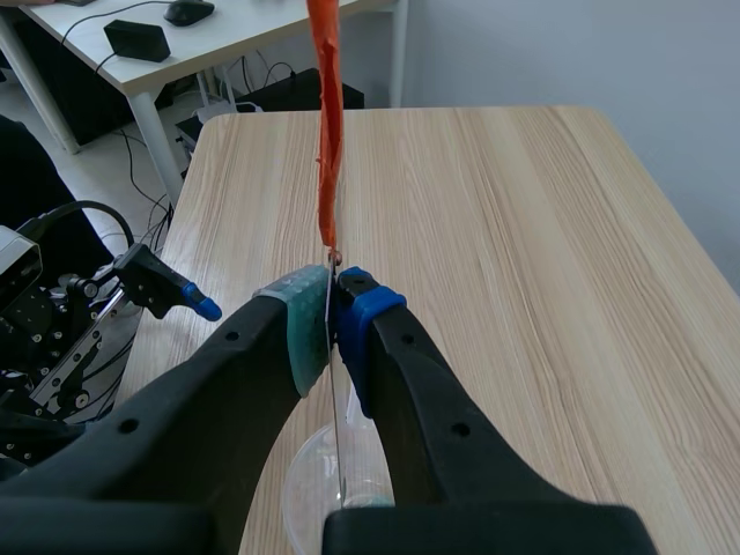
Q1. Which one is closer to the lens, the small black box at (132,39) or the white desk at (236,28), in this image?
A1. the small black box

